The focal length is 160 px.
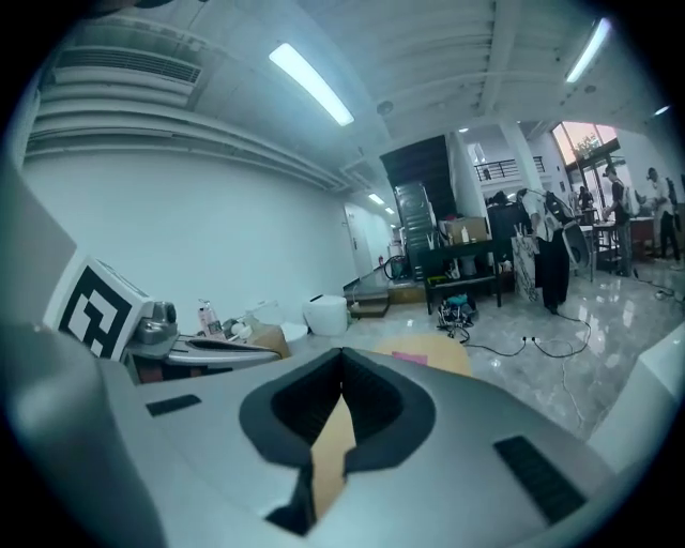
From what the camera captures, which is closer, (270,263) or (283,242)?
(270,263)

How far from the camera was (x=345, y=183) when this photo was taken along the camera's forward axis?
10.480 feet

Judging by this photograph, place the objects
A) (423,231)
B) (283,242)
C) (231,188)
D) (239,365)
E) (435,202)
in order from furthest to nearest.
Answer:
(435,202) > (423,231) > (283,242) > (231,188) > (239,365)

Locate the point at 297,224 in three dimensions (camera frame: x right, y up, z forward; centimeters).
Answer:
(-68.9, 76.8, 243.3)

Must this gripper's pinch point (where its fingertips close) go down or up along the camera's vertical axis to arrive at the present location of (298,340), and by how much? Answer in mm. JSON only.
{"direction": "down", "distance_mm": 549}

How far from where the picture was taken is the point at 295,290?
221.1cm

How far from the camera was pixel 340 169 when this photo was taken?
8.679 feet

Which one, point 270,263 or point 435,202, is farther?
point 435,202

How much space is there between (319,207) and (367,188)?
170.1 cm

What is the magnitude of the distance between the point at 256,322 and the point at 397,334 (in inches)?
58.64

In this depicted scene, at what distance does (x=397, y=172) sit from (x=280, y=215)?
8.087 feet

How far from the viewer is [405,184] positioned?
8.046 feet

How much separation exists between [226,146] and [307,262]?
1.95 metres

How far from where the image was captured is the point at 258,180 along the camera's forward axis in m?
1.88

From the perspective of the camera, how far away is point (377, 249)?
5726 millimetres

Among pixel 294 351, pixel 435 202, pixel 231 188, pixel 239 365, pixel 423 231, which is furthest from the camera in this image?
pixel 435 202

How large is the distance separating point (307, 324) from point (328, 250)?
4.714ft

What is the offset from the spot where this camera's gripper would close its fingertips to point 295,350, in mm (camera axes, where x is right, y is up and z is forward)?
(-396, -643, 1236)

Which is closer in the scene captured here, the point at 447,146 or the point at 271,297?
the point at 271,297

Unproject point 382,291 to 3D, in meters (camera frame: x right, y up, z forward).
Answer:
(0.743, -0.331, 2.812)

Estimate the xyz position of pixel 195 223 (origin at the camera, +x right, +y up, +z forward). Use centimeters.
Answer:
(-139.6, 48.0, 120.3)

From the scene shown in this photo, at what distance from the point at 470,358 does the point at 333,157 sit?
3.46m

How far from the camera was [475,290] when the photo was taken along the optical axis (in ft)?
6.84

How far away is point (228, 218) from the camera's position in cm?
150.8

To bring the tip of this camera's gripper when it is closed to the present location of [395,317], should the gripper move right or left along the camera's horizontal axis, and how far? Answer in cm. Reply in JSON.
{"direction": "right", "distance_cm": 79.0}

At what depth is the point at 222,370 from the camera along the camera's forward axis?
0.318 feet

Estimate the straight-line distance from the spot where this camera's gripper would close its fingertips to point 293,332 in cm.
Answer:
149.8
